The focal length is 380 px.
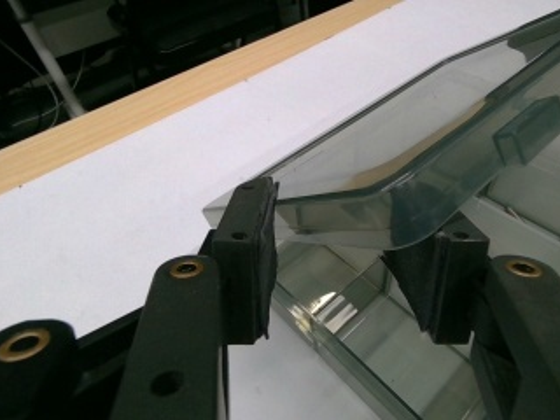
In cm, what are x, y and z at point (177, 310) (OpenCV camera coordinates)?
(-1.6, 1.6, 6.2)

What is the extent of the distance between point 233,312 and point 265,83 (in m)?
0.299

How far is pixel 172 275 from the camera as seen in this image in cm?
7.0

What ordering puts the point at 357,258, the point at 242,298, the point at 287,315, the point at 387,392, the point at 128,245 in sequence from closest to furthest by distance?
the point at 242,298, the point at 387,392, the point at 287,315, the point at 357,258, the point at 128,245

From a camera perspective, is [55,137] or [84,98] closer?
[55,137]

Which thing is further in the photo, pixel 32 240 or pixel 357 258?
pixel 32 240

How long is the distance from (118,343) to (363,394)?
0.118m

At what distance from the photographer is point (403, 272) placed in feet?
0.315

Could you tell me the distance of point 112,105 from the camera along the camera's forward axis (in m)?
0.388

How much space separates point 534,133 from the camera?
3.52 inches

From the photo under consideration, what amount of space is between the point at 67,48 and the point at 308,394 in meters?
1.561

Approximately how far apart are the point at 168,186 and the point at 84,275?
0.077 meters

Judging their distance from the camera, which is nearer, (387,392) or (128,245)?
(387,392)

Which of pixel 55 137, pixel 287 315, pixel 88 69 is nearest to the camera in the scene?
pixel 287 315

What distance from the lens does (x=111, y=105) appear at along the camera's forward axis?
0.388 m

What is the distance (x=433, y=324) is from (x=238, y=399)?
0.116m

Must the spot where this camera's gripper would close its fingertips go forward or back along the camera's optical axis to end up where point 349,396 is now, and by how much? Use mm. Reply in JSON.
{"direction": "forward", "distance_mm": 51}

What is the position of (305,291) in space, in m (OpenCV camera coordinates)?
(0.014, 0.042, 0.198)

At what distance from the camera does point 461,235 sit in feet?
0.247

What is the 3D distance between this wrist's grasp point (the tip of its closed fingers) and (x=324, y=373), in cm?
9.3

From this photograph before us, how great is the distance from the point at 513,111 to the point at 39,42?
1.562 meters

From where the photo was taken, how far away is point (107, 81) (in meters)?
1.725

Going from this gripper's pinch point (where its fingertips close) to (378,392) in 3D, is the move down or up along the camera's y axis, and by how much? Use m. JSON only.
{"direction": "down", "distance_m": 0.060}

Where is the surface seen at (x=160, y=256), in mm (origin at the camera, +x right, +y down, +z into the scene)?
(-69, 27, 227)

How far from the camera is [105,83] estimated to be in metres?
1.712

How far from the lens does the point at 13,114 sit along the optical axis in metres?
1.603

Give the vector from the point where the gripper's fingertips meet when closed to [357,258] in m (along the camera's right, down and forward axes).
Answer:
(0.025, 0.024, 0.095)
